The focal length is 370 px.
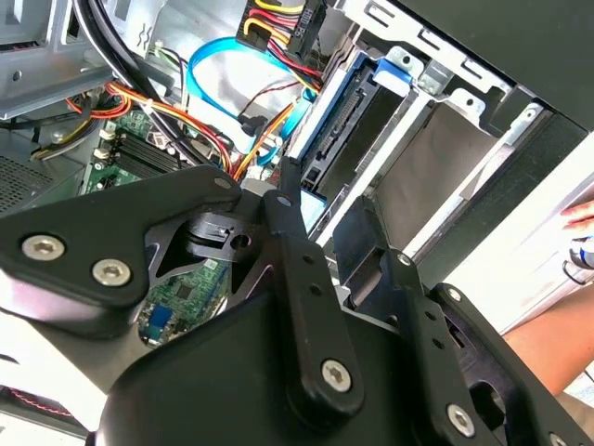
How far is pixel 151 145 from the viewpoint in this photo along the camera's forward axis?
335 millimetres

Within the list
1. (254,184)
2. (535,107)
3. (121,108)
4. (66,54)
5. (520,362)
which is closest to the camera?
(520,362)

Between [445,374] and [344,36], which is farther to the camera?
[344,36]

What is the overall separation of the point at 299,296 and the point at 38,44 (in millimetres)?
313

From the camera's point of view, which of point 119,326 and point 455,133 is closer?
point 119,326

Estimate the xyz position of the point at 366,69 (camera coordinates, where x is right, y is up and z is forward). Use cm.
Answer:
(3.3, 7.2, 17.3)

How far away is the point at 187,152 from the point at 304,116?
0.318 feet

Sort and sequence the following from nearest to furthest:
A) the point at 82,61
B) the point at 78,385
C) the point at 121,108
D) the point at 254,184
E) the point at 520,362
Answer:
the point at 78,385 < the point at 520,362 < the point at 254,184 < the point at 82,61 < the point at 121,108

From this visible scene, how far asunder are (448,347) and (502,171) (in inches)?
4.49

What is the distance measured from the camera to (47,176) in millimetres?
329

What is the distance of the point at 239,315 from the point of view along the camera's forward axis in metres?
0.076

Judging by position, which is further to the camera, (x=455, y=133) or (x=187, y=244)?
(x=455, y=133)

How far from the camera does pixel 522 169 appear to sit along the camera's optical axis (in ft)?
0.543

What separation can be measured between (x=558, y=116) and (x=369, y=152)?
0.081 meters

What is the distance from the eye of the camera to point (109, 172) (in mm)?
356

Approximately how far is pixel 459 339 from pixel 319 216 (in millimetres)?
107

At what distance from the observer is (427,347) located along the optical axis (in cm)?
8.2

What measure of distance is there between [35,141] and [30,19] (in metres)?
0.135

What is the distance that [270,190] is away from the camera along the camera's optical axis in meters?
0.123

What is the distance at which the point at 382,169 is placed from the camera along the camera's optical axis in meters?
0.349

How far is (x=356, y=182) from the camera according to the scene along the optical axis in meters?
0.196

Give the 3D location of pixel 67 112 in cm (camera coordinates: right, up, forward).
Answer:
(-20.1, 9.5, 31.9)

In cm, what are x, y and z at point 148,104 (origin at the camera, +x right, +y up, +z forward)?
(-9.5, 7.5, 23.4)
